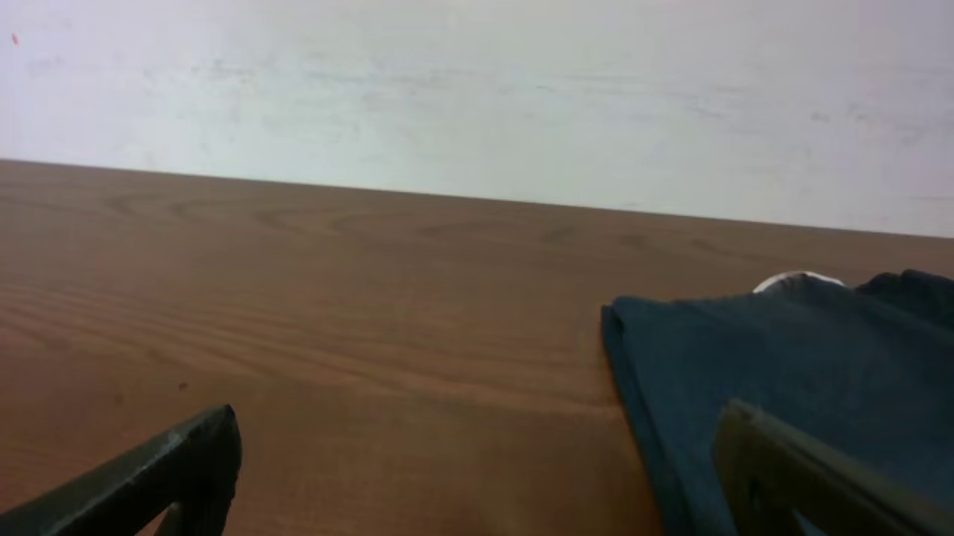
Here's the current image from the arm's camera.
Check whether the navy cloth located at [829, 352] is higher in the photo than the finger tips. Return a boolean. true
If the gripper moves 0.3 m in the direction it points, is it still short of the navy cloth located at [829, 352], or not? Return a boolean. false
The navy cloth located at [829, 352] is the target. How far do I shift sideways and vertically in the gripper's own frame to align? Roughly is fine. right 23 cm / down 11 cm
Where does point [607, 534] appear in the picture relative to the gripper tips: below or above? below
